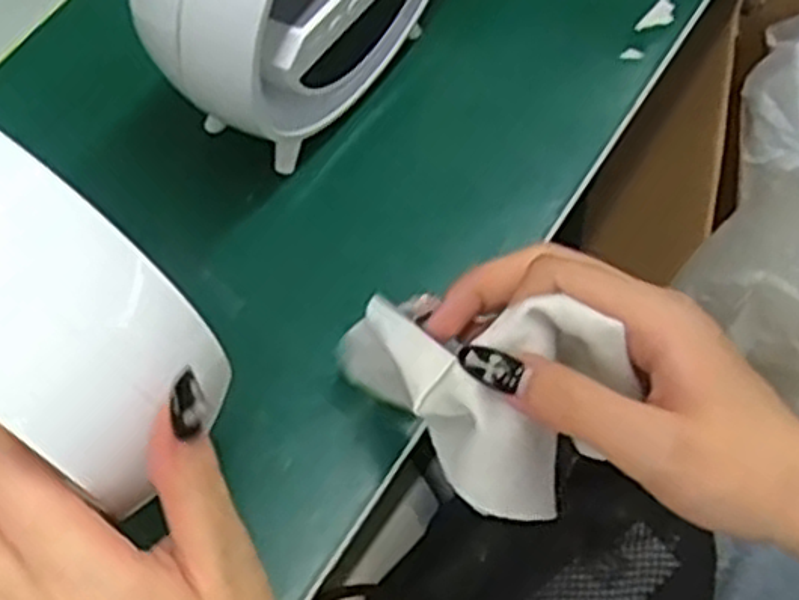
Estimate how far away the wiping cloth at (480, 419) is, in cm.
32.0
